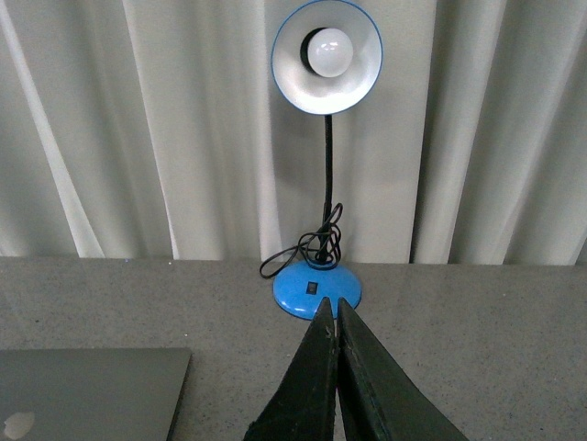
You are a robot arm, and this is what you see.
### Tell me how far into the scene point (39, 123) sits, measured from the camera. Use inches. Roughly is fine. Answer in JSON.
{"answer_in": 21}

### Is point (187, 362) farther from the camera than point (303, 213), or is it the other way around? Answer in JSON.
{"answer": "point (303, 213)"}

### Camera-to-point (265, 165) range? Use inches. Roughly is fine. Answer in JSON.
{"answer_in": 22}

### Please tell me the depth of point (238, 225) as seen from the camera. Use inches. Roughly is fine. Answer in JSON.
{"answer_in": 26}

